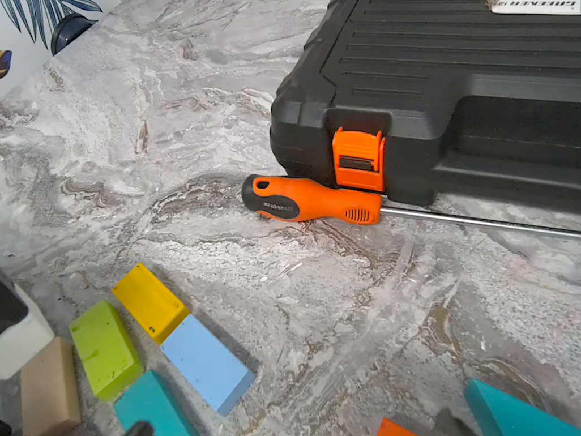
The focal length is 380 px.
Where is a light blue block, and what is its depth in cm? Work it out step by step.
Position in the image: (193, 350)
Opposite edges: (172, 332), (240, 397)
Span in pixels = √((240 - 172)² + (397 - 332)²) = 94 px
Real span ≈ 6.3 cm
Distance from the camera = focal length × real span / span in pixels = 380 × 6.3 / 94 = 25.5 cm
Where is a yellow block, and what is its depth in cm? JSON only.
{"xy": [148, 300], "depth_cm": 27.8}
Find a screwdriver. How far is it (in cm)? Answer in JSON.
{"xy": [288, 199], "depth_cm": 28.6}
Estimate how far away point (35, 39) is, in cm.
60.0
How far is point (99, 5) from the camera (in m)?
0.675
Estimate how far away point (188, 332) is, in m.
0.255
